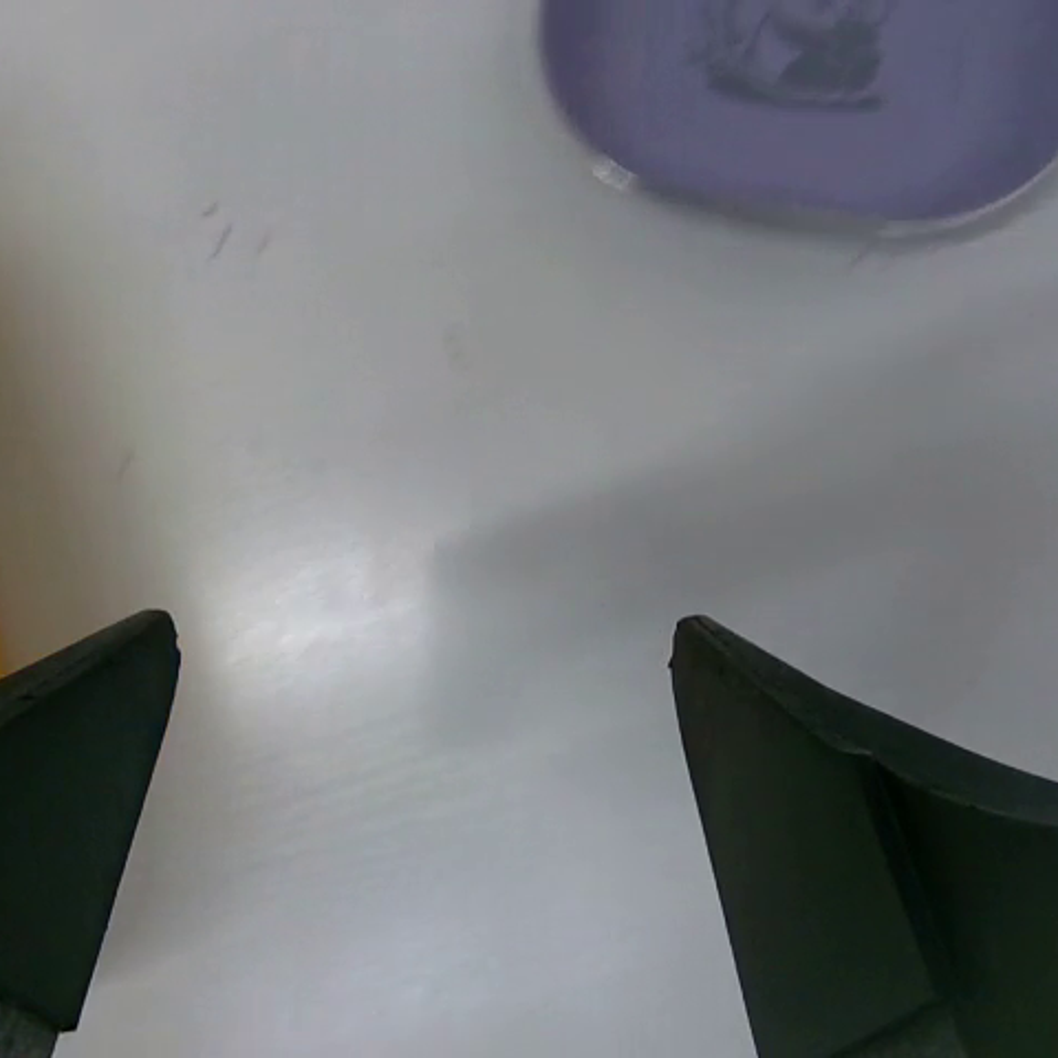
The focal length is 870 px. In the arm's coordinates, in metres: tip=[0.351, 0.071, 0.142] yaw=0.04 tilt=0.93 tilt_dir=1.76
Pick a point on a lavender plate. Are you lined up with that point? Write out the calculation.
Lavender plate: at (887, 111)
Spot straight below the gripper: (513, 602)
Error right in the picture ≈ 0.111 m
Error up in the picture ≈ 0.145 m
Picture right, in the arm's axes = (cos(yaw), sin(yaw)) = (cos(0.04), sin(0.04)) = (0.999, 0.040)
Picture up, in the arm's axes = (-sin(yaw), cos(yaw)) = (-0.040, 0.999)
Move = error right × picture right + error up × picture up = 0.111 × (0.999, 0.040) + 0.145 × (-0.040, 0.999) = (0.105, 0.149) m
Goal = tip + move = (0.351, 0.071) + (0.105, 0.149) = (0.456, 0.220) m
Length of the move = √(0.105² + 0.149²) = 0.182 m
Lined up (within 0.02 m)? 0.182 ≥ 0.02, so no
